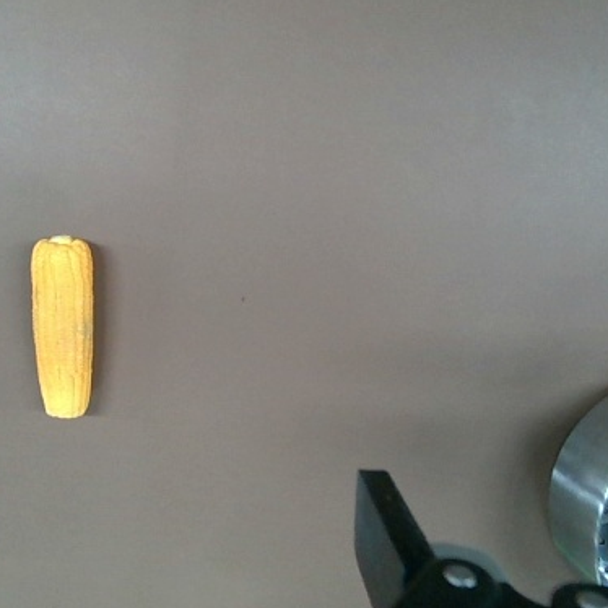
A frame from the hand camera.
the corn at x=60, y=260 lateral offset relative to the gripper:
left: 115 millimetres
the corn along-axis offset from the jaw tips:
355 millimetres
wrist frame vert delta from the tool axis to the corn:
up: 15 millimetres
